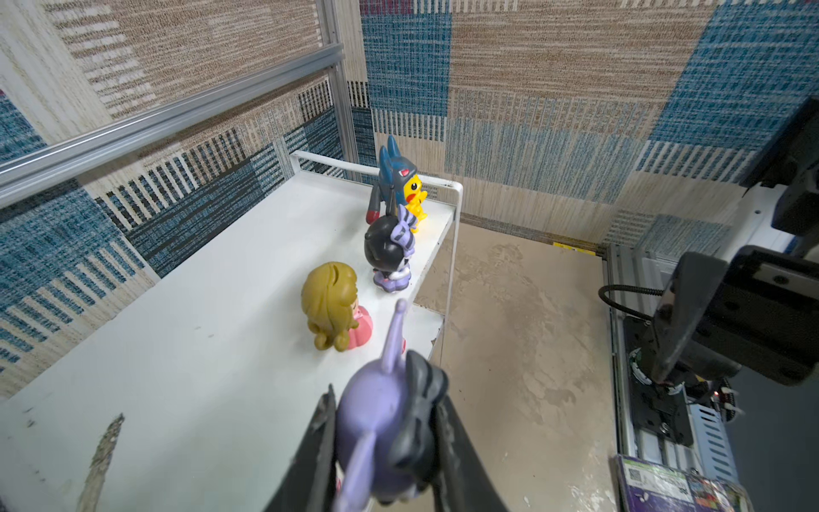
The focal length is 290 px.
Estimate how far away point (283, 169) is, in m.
0.69
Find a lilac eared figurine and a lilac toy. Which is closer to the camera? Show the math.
Lilac eared figurine: pixel (388, 239), depth ~ 17.9 cm
Lilac toy: pixel (371, 406), depth ~ 7.9 cm
Compare the depths: 7.9 < 17.9
Closer to the camera: lilac toy
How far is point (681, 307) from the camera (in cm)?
17.2
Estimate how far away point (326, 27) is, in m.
0.67
